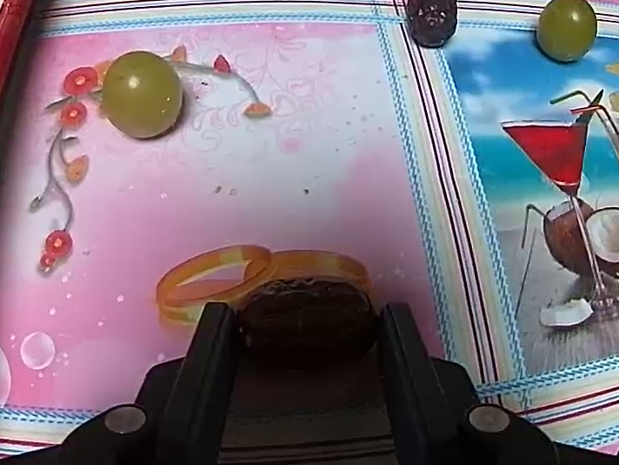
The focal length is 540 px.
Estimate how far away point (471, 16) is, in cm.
19.5
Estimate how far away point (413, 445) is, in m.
0.079
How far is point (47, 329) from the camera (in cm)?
12.4
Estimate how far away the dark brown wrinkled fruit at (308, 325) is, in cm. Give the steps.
Actual span ~ 2.1 cm
Edges: (307, 278), (310, 368)
Span in the image = sqrt((310 - 307)**2 + (368 - 278)**2) = 90 px
Depth = focal length * actual span / span in the image = 540 * 2.1 / 90 = 12.6 cm
